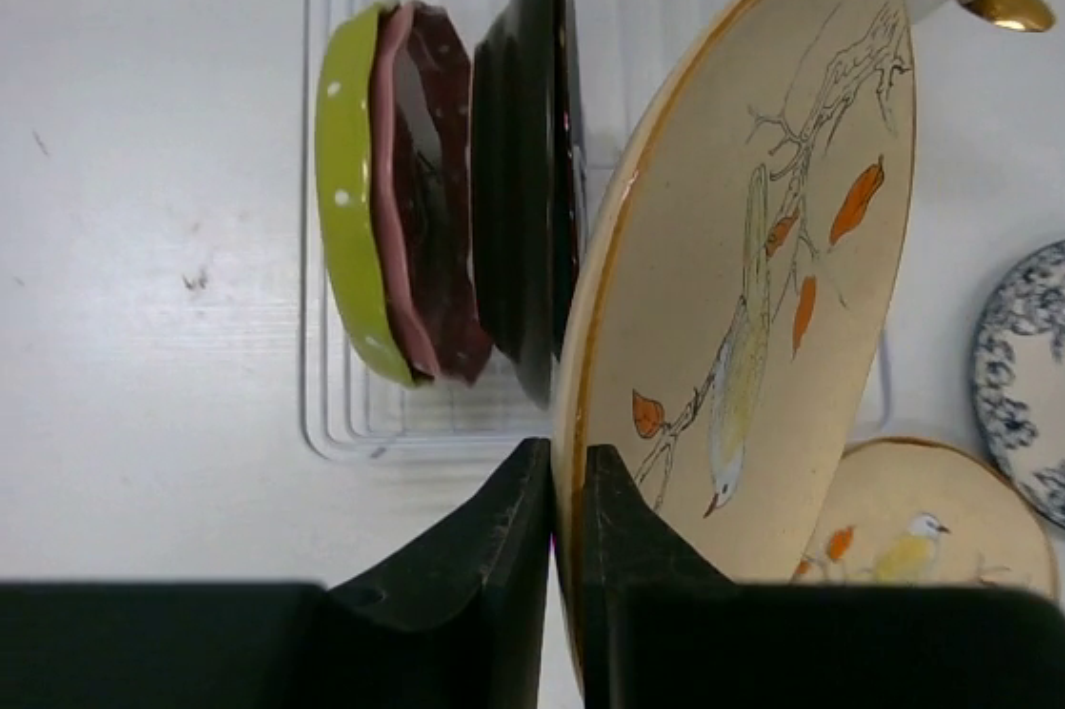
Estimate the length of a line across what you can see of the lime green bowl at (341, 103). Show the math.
Actual size ≈ 16.1 cm
Edges: (350, 19), (379, 374)
Apparent size = √((379 − 350)² + (374 − 19)²) = 356 px
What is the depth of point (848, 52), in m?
0.181
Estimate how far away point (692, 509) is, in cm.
20.8
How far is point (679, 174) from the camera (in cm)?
15.0
